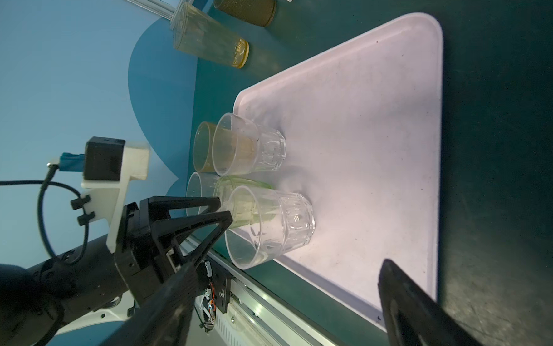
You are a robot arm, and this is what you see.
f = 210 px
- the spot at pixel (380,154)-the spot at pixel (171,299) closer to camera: The spot at pixel (171,299).
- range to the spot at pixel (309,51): 30.1 centimetres.
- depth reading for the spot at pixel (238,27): 49.9 centimetres.
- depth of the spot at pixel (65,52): 59.3 centimetres.
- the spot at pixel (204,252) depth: 24.1 centimetres.
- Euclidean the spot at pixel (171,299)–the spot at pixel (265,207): 15.3 centimetres.
